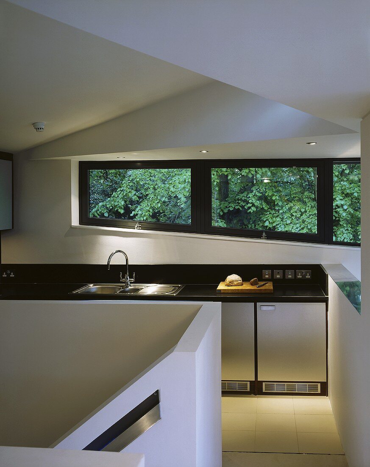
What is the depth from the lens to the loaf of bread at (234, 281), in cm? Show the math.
Edges: (224, 281), (242, 280)
True span parallel to the image plane ≈ 17.2 cm
Span in the image = √((242 - 224)² + (281 - 280)²) = 18 px
Focal length ≈ 450 px
Distance from the camera = focal length · true span / span in the image = 450 · 17.2 / 18 = 430.0 cm
